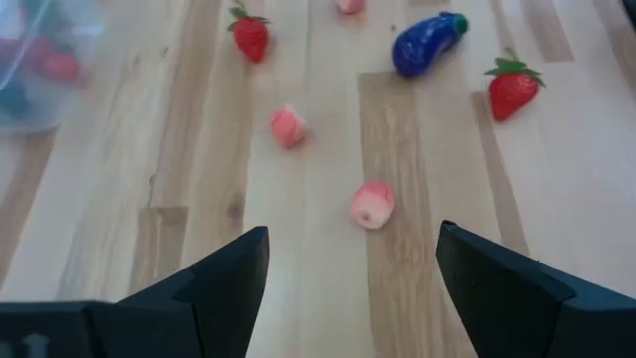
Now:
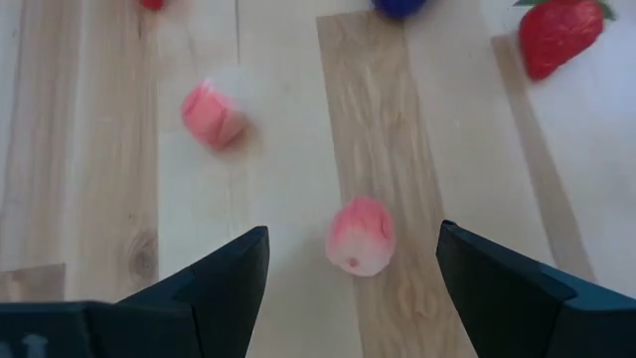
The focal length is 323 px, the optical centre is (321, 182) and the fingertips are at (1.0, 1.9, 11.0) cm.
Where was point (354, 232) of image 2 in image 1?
[368, 196]
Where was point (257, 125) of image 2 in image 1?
[314, 135]
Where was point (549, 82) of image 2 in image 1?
[507, 124]
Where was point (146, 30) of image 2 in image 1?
[250, 74]
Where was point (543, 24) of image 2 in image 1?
[500, 86]
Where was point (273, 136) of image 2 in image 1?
[323, 143]
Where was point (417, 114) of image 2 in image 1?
[417, 138]
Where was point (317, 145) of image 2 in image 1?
[351, 150]
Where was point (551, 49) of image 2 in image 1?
[504, 102]
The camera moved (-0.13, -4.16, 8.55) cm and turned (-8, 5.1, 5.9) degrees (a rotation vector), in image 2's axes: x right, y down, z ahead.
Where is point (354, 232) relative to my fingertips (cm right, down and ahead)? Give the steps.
Same point in image 1: (368, 196)
Lens distortion: small
With the camera's turn undone = (368, 196) rotated by (8, -5.1, -5.9) degrees = (338, 148)
Parallax in y = 148 - 232 = -84 px
Pixels from centre = 148 - 182 = -34 px
Depth = (focal length * move down - pixels from centre * move ahead) / parallax = (323 * (-4.16) - (-34) * 8.55) / (-84) = (-1343.68 - (-290.7)) / (-84) = -1052.98 / (-84) = 12.5 cm
Right of the camera = (x - centre x) * depth / focal length = (354 - 321) * 12.5 / 323 = 1.3 cm
Down from the camera = (y - centre y) * depth / focal length = (232 - 182) * 12.5 / 323 = 1.9 cm
Offset = (right, down, depth) - fingertips = (1.3, 1.9, 12.5) - (1.0, 1.9, 11.0) = (0.3, 0.0, 1.5) cm
Would closing now pinch that exact spot? maybe
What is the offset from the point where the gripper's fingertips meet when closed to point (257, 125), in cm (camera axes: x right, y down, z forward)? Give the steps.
Same point in image 1: (314, 135)
Lens distortion: small
With the camera's turn undone = (314, 135) rotated by (8, -5.1, -5.9) degrees = (277, 90)
Parallax in y = 90 - 125 = -35 px
Pixels from centre = 90 - 182 = -92 px
Depth = (focal length * move down - pixels from centre * move ahead) / parallax = (323 * (-4.16) - (-92) * 8.55) / (-35) = (-1343.68 - (-786.6)) / (-35) = -557.08 / (-35) = 15.9 cm
Right of the camera = (x - centre x) * depth / focal length = (257 - 321) * 15.9 / 323 = -3.2 cm
Down from the camera = (y - centre y) * depth / focal length = (125 - 182) * 15.9 / 323 = -2.8 cm
Offset = (right, down, depth) - fingertips = (-3.2, -2.8, 15.9) - (1.0, 1.9, 11.0) = (-4.2, -4.7, 4.9) cm
Would closing now pinch that exact spot? no
